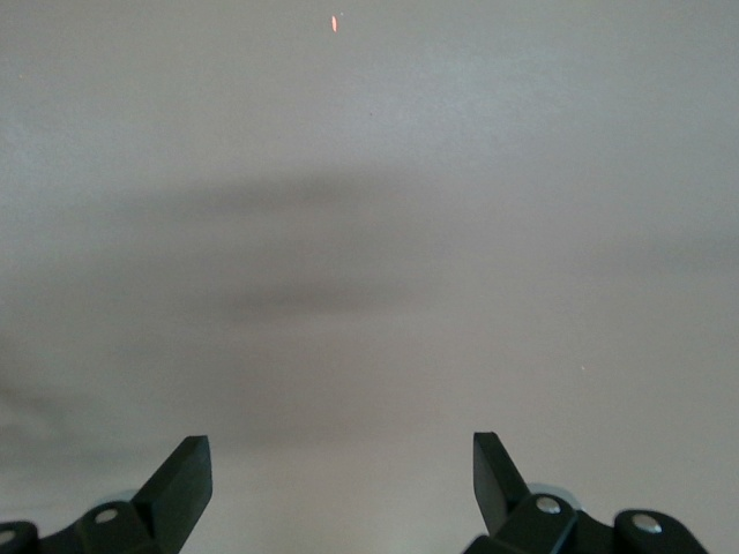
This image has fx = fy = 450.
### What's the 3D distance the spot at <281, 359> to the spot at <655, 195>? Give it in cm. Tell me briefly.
From the spot at <281, 359> to the spot at <655, 195> it is 40.1 centimetres.

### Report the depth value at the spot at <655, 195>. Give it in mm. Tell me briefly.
The distance from the camera to the spot at <655, 195> is 418 millimetres.

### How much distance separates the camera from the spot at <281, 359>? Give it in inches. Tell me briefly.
The distance between the lens and the spot at <281, 359> is 18.4 inches.

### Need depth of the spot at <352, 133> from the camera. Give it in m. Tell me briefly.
The spot at <352, 133> lies at roughly 0.403 metres from the camera.

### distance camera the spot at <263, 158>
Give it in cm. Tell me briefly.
The spot at <263, 158> lies at roughly 41.0 centimetres from the camera.

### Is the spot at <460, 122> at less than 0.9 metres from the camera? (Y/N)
Y

